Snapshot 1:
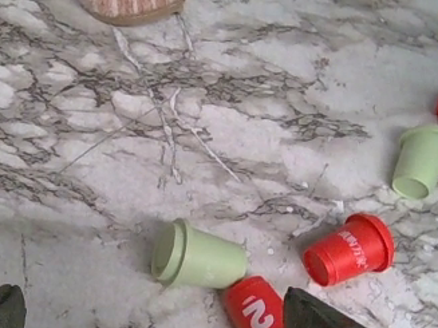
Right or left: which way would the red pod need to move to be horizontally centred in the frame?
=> left
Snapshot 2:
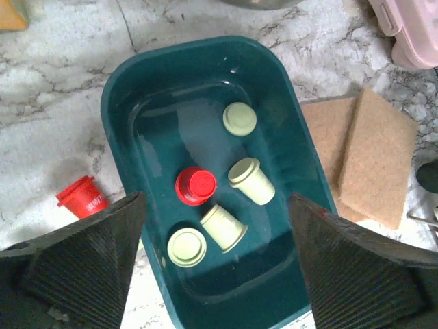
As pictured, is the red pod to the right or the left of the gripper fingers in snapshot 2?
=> left
